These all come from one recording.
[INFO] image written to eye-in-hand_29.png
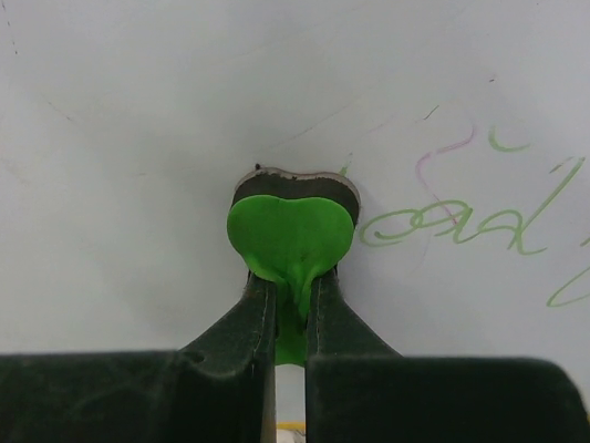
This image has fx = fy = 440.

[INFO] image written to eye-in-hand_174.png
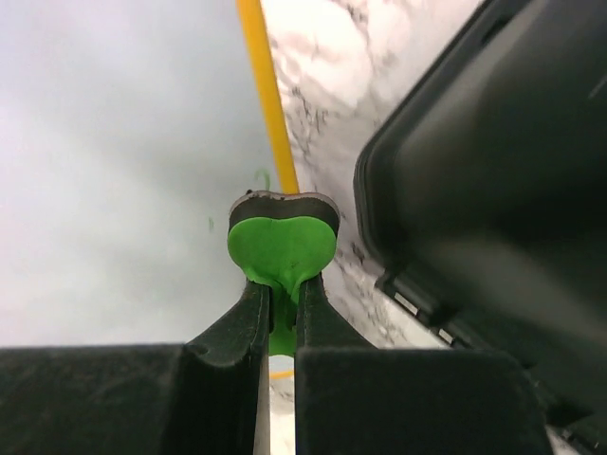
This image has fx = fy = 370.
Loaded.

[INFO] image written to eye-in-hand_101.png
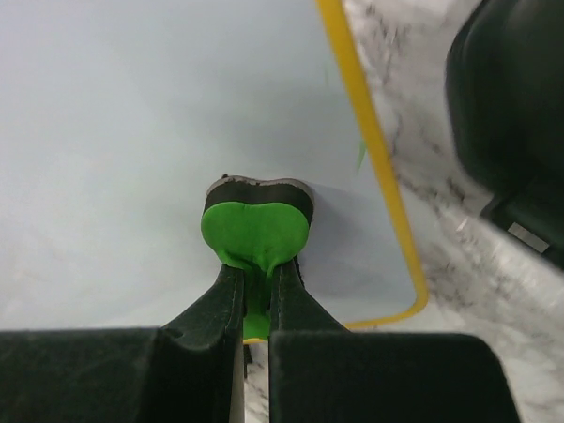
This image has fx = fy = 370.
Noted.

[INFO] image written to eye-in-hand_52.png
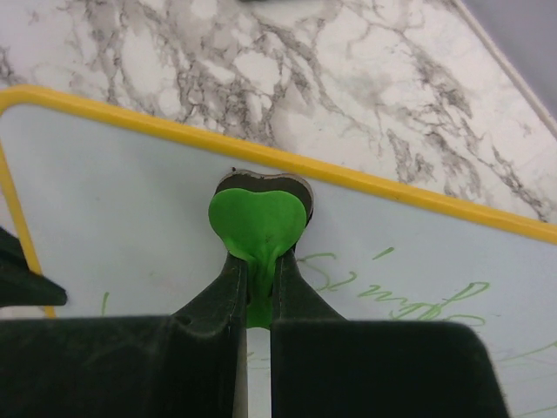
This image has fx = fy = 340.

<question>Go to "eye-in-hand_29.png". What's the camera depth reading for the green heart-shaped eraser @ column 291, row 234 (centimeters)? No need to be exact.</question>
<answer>Its depth is about 12 centimeters.</answer>
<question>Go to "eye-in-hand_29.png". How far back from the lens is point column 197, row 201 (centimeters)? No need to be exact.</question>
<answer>15 centimeters from the camera.</answer>
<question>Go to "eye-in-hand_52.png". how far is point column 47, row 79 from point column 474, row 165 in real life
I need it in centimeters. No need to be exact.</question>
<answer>Around 47 centimeters, point to point.</answer>
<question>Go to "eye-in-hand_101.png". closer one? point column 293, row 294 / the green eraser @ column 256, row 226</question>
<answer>point column 293, row 294</answer>
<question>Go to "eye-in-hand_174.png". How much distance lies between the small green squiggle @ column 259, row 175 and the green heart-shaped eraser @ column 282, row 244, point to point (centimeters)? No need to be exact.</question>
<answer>Roughly 14 centimeters in a straight line.</answer>
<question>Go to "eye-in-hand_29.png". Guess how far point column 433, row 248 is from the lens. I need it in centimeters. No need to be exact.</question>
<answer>About 16 centimeters.</answer>
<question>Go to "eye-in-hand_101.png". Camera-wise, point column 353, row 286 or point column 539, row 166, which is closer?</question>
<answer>point column 539, row 166</answer>
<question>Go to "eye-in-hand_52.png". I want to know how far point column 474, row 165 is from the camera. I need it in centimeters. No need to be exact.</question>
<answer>It's roughly 38 centimeters from the lens.</answer>
